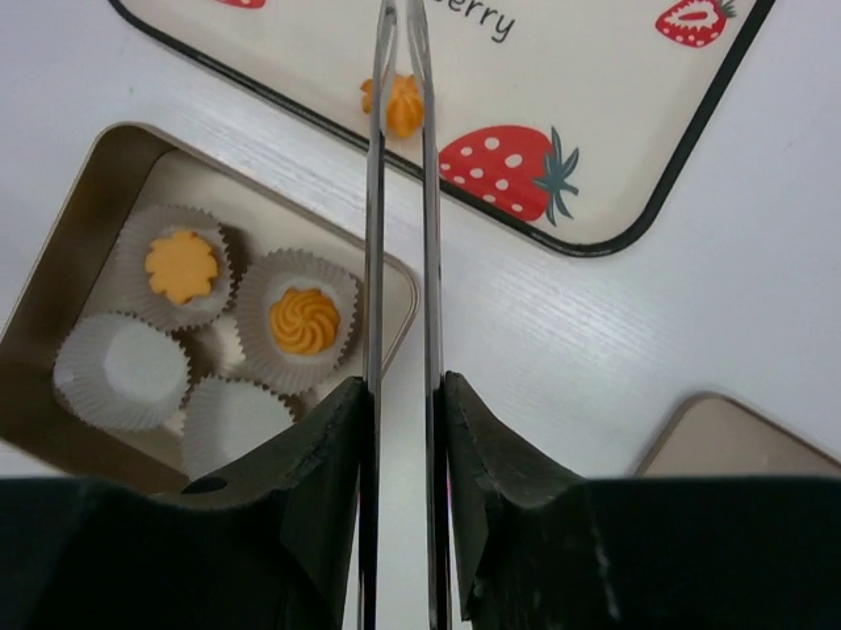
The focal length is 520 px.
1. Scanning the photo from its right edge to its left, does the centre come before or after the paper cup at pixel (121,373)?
Before.
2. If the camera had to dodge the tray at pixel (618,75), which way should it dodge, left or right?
Left.
